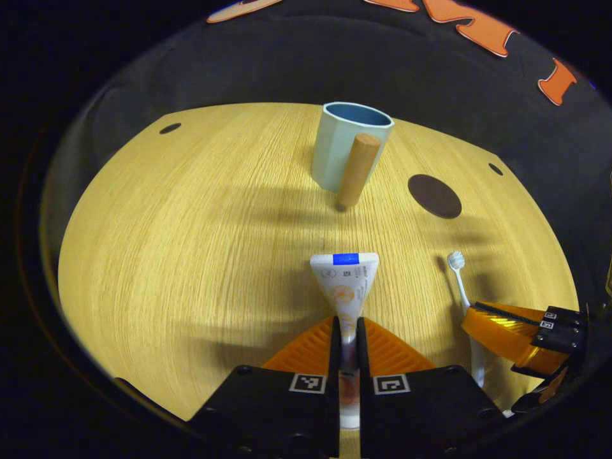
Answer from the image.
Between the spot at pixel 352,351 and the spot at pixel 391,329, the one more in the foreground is the spot at pixel 352,351.
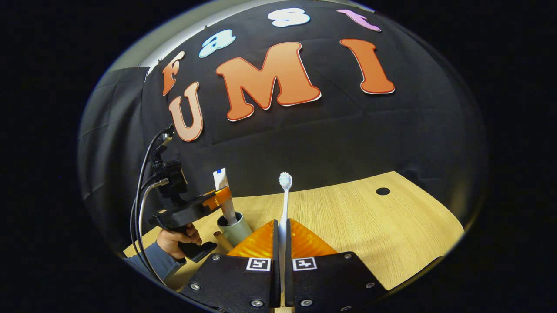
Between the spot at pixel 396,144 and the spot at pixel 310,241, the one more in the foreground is the spot at pixel 310,241.
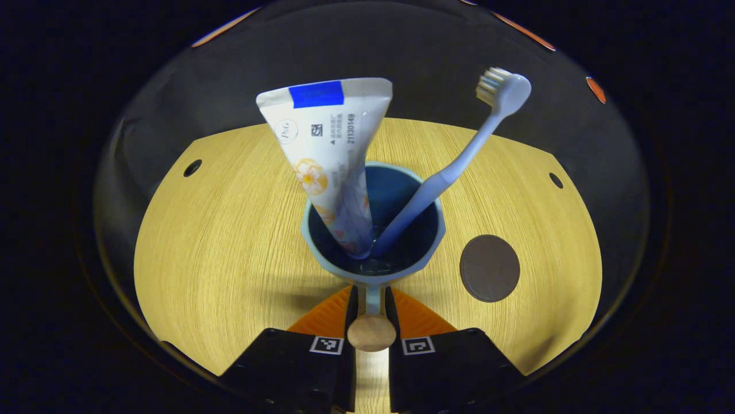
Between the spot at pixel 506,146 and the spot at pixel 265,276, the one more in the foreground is the spot at pixel 265,276.
